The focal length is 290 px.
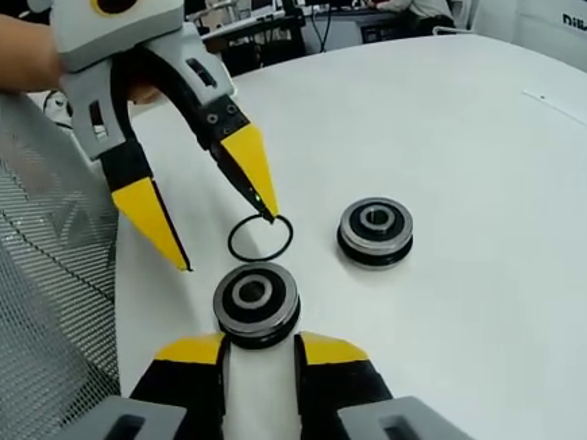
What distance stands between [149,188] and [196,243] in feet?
0.260

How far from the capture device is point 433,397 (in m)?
0.095

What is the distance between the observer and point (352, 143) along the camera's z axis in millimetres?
258

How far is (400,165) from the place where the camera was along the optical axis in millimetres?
220

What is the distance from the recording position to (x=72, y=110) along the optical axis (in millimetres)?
111

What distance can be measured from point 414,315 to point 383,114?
242mm

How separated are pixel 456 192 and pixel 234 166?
0.158 meters

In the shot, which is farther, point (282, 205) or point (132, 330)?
point (282, 205)

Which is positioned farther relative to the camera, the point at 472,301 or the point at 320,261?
the point at 320,261

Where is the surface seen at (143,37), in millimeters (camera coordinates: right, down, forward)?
(-81, -103, 119)

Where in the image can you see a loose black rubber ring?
(261,238)

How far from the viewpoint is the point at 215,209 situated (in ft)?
0.706

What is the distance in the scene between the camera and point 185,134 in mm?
352

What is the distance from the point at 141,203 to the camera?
0.379 feet

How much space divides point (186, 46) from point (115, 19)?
0.048 m

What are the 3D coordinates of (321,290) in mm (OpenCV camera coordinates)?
(16, 38, 149)

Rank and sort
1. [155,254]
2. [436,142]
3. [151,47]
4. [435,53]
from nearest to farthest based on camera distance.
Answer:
[151,47]
[155,254]
[436,142]
[435,53]

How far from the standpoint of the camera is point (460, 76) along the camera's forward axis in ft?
1.246
